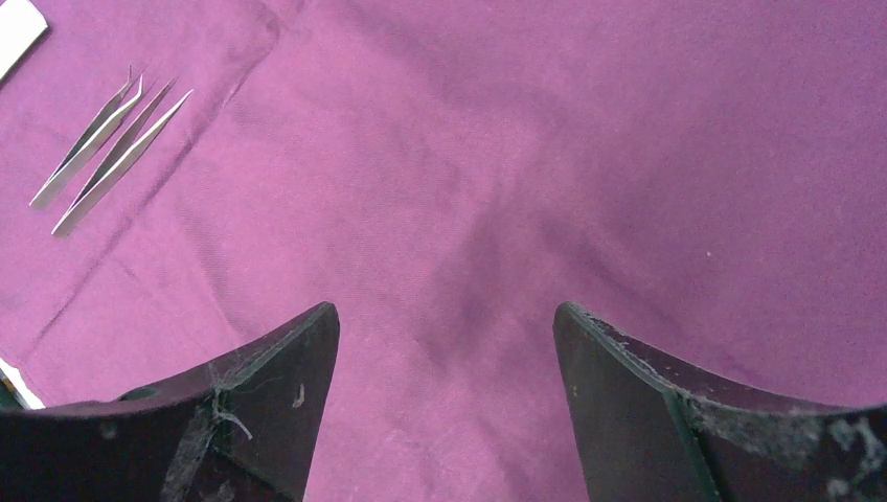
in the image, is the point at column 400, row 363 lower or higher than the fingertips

lower

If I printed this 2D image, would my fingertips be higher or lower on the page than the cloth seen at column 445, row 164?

lower

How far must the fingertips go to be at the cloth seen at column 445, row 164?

12.1 centimeters

